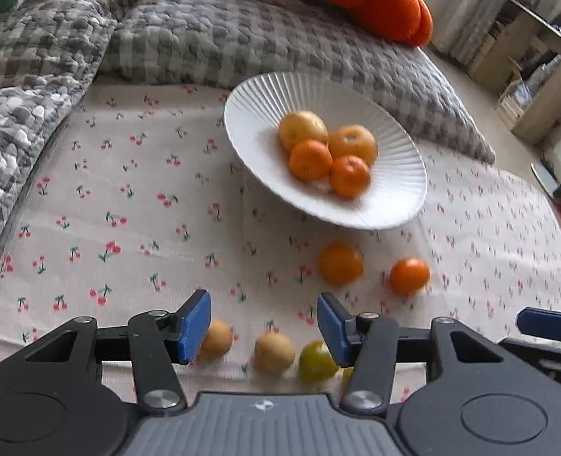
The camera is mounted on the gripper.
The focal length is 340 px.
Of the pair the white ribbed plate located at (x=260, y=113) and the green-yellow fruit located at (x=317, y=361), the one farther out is the white ribbed plate.
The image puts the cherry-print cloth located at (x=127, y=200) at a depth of twenty-six centimetres.
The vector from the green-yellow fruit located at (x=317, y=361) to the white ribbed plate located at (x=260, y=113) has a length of twenty-four centimetres.
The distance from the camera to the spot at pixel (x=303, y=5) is forty-five centimetres.
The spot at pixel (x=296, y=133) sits thirty-one centimetres from the camera.
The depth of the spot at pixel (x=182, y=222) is twenty-seven centimetres.
